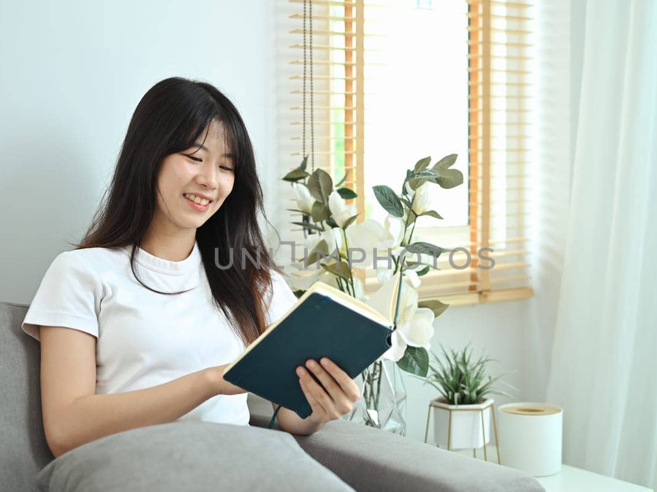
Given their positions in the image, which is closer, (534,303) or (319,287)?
(319,287)

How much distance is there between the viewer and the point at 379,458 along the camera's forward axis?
4.90ft

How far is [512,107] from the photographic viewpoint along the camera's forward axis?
2.68 meters

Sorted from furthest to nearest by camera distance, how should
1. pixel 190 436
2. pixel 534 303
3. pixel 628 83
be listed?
pixel 534 303, pixel 628 83, pixel 190 436

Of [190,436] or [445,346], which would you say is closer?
[190,436]

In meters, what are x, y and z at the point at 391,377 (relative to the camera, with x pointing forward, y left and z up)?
(2.37, -0.17, -0.35)

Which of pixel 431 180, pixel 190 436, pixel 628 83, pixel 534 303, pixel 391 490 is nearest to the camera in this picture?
pixel 190 436

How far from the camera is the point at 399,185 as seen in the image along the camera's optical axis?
8.14ft

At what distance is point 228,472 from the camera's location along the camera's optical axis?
3.62 ft

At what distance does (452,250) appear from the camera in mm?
2184

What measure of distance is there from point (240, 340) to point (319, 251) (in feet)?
1.15

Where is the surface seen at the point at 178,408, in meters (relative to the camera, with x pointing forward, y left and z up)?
(1.46, 0.25, -0.27)

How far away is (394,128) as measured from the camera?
97.4 inches

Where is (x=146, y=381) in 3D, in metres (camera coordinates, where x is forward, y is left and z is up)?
(1.58, 0.32, -0.24)

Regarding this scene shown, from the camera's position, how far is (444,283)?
2553mm

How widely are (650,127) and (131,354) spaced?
144 centimetres

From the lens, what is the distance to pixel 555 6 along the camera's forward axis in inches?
105

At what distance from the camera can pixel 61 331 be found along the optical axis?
5.01ft

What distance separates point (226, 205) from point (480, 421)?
31.9 inches

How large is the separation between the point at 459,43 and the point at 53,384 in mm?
1608

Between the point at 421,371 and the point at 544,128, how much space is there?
1.12 m

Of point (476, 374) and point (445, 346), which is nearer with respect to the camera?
point (476, 374)
